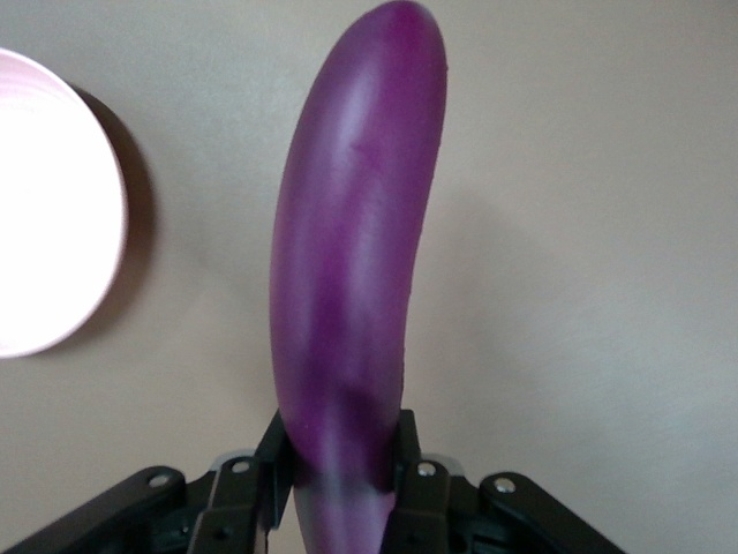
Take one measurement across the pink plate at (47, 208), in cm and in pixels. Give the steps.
True size ≈ 15.9 cm
Opposite edges: (64, 82), (64, 339)
Apparent size = 339 - 82 = 257 px
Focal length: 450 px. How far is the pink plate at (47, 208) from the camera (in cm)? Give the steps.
Distance from the camera = focal length * true size / apparent size = 450 * 15.9 / 257 = 27.8 cm
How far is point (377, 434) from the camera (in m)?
0.137
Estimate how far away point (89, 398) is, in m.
0.316
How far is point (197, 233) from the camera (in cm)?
29.5
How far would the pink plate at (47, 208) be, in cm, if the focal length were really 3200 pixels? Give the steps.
Distance from the camera = focal length * true size / apparent size = 3200 * 15.9 / 257 = 198.0 cm
